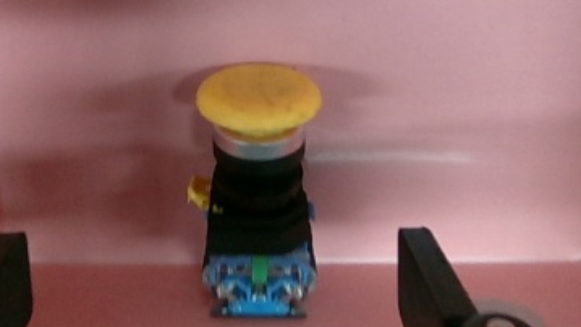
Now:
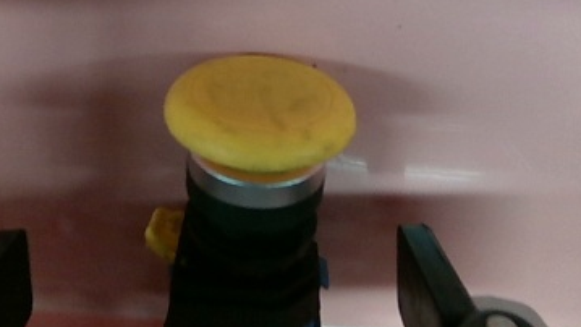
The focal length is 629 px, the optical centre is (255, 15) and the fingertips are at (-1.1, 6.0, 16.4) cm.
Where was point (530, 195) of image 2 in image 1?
[452, 150]
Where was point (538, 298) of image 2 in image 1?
[467, 224]
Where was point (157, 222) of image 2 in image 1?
[195, 182]
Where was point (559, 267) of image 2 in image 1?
[479, 200]
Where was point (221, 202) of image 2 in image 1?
[236, 158]
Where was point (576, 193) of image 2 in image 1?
[484, 145]
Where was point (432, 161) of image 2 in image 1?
[381, 128]
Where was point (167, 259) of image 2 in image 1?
[204, 208]
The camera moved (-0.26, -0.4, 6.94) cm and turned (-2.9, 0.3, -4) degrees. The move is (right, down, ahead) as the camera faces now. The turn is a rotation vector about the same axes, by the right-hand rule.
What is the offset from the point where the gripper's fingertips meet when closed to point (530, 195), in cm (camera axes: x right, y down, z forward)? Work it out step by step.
Match in image 1: (452, 150)
Lens distortion: small
Corrected for the turn = (452, 150) rotated by (2.9, -0.3, 4) degrees = (438, 130)
Shift in x = 438 - 530 = -92 px
Pixels from centre = 438 - 255 = 183 px
Depth = (focal length * move right - pixels from centre * move ahead) / shift = (629 * (-0.26) - 183 * 6.94) / (-92) = (-163.54 - 1270.02) / (-92) = -1433.56 / (-92) = 15.6 cm
Right of the camera = (x - centre x) * depth / focal length = (530 - 255) * 15.6 / 629 = 6.8 cm
Down from the camera = (y - centre y) * depth / focal length = (195 - 15) * 15.6 / 629 = 4.5 cm
From the fingertips = (right, down, depth) - fingertips = (6.8, 4.5, 15.6) - (-1.1, 6.0, 16.4) = (7.9, -1.5, -0.8) cm
Between the fingers? no
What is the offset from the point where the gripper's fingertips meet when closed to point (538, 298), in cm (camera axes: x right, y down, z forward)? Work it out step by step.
Match in image 1: (467, 224)
Lens distortion: small
Corrected for the turn = (467, 224) rotated by (2.9, -0.3, 4) degrees = (446, 203)
Shift in y = 203 - 298 = -95 px
Pixels from centre = 203 - 15 = 188 px
Depth = (focal length * move down - pixels from centre * move ahead) / shift = (629 * (-0.4) - 188 * 6.94) / (-95) = (-251.6 - 1304.72) / (-95) = -1556.32 / (-95) = 16.4 cm
Right of the camera = (x - centre x) * depth / focal length = (538 - 255) * 16.4 / 629 = 7.4 cm
Down from the camera = (y - centre y) * depth / focal length = (298 - 15) * 16.4 / 629 = 7.4 cm
From the fingertips = (right, down, depth) - fingertips = (7.4, 7.4, 16.4) - (-1.1, 6.0, 16.4) = (8.5, 1.4, 0.0) cm
Between the fingers? no
